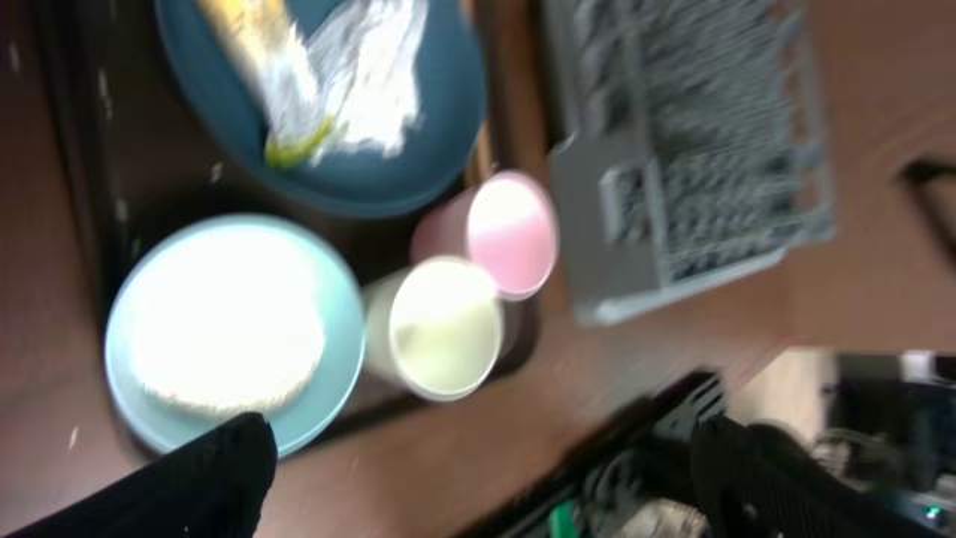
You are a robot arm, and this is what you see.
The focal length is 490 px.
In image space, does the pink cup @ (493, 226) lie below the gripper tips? No.
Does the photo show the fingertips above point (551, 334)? No.
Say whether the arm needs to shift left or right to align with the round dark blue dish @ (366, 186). Left, no doubt.
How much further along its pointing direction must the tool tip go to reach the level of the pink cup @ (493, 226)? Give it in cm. Approximately 22.0 cm.
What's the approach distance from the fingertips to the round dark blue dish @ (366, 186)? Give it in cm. The round dark blue dish @ (366, 186): 24.4 cm.
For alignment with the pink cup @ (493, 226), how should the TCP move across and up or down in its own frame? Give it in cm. It's 0.8 cm right and 4.0 cm down in the gripper's frame.
